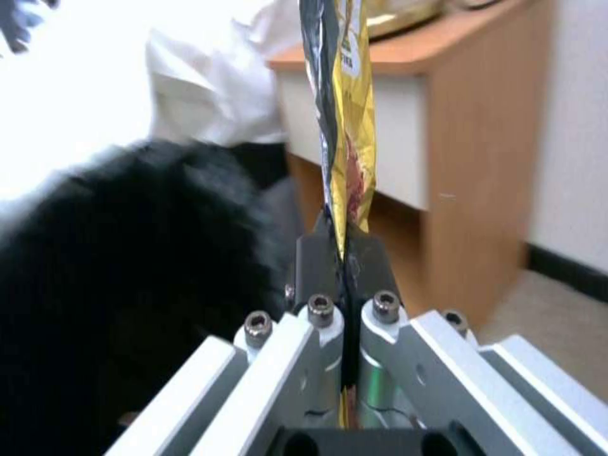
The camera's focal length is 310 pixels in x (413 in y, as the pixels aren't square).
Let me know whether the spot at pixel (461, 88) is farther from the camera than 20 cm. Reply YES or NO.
YES
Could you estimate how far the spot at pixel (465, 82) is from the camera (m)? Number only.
0.416
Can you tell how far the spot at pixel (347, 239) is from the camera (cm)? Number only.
12.0
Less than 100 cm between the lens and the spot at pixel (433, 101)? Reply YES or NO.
YES
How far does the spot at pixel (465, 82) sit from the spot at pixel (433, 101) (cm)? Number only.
6.7
